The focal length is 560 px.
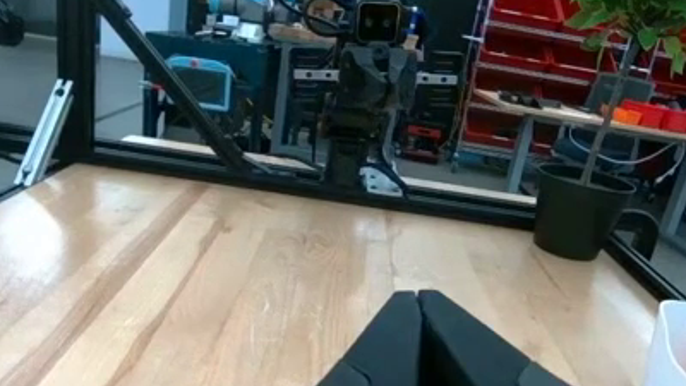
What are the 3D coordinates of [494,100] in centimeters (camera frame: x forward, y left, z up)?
(311.0, -85.4, 51.7)

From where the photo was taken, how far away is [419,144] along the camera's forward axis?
12.798ft

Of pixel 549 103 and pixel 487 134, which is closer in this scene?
pixel 549 103

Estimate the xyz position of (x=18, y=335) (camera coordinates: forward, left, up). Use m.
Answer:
(0.376, 0.221, -0.097)

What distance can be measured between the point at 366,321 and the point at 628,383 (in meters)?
0.21

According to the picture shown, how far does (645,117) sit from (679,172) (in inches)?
21.08

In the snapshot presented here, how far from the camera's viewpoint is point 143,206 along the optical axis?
0.62m

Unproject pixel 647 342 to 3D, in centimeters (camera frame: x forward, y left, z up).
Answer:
(49.5, -28.1, -13.8)

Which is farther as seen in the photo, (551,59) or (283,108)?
(551,59)

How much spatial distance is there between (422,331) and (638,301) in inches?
23.20

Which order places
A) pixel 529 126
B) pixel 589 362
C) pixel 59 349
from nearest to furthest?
pixel 59 349, pixel 589 362, pixel 529 126

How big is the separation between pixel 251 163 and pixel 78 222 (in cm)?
24.5

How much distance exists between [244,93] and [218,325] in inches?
86.14

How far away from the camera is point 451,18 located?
3.88 meters

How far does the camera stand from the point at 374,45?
0.58 meters

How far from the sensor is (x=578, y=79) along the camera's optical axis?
3.70 meters

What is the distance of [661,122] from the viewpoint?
3021mm

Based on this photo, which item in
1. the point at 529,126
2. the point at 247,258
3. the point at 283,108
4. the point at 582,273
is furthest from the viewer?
the point at 529,126

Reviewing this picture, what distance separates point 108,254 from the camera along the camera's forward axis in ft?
1.66

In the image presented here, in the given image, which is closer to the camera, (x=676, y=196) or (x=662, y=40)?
(x=662, y=40)

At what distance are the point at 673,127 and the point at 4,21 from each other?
3195 millimetres

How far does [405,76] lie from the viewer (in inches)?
21.57

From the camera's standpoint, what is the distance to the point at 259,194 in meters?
0.72
